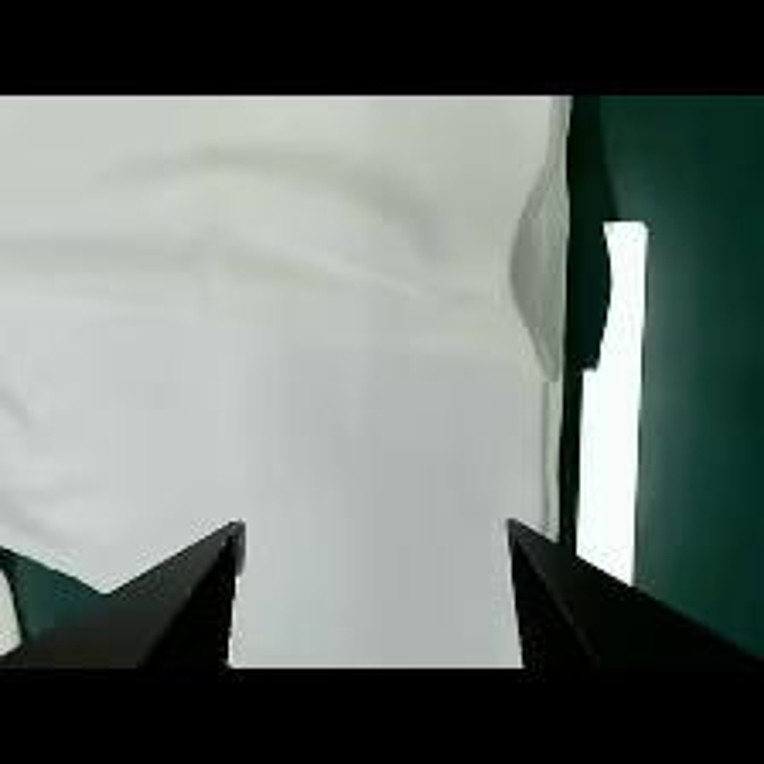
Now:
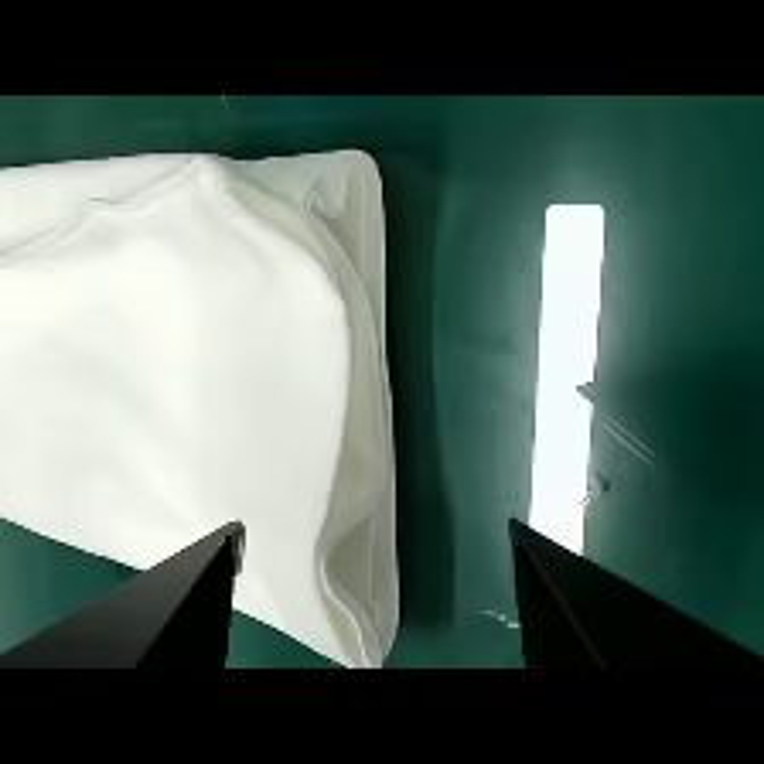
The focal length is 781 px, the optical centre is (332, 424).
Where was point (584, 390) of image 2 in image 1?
out of view
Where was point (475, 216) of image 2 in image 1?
out of view
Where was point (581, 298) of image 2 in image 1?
out of view
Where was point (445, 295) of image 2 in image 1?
out of view
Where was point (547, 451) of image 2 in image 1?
out of view
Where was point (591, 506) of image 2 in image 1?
out of view
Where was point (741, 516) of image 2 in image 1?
out of view
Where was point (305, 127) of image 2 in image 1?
out of view
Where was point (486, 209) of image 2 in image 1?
out of view
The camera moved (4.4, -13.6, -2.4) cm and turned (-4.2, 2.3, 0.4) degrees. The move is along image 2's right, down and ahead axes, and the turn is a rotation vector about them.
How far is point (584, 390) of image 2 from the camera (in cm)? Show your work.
In image 1: out of view, so can't triangulate
Estimated depth: about 22.1 cm
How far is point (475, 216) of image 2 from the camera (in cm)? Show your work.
In image 1: out of view, so can't triangulate
Estimated depth: about 22.9 cm
